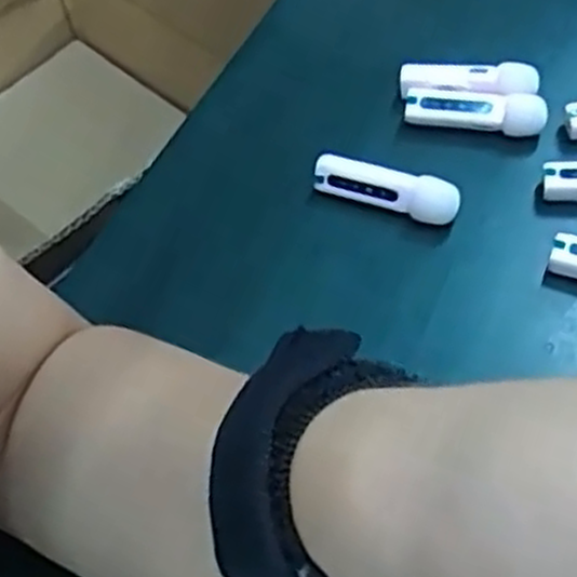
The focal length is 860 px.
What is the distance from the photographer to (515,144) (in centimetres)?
39.0

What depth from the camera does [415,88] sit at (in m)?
0.39

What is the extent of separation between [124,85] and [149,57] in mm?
62

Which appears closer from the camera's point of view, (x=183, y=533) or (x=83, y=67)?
(x=183, y=533)

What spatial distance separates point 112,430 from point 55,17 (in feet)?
2.54

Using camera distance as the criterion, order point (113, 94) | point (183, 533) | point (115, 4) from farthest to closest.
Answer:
point (113, 94)
point (115, 4)
point (183, 533)

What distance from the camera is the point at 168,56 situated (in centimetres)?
85.6

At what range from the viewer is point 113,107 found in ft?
3.05

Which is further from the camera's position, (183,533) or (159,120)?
(159,120)

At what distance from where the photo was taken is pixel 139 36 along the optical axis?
33.90 inches

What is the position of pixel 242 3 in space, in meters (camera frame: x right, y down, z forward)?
(-0.038, -0.234, 0.696)

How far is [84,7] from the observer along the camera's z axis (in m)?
0.88

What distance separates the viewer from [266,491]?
0.15m

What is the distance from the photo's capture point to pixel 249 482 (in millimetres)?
158

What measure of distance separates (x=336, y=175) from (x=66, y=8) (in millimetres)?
637

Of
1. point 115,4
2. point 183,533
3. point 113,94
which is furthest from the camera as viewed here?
point 113,94

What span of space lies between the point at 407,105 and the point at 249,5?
34.4 centimetres

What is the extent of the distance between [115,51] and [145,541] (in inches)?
29.90

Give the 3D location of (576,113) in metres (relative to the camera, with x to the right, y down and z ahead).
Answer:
(0.131, -0.079, 0.381)

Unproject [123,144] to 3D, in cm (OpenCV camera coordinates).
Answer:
(-17.7, -15.6, 93.2)

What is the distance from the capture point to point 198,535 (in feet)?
0.76

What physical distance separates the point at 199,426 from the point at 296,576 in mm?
80
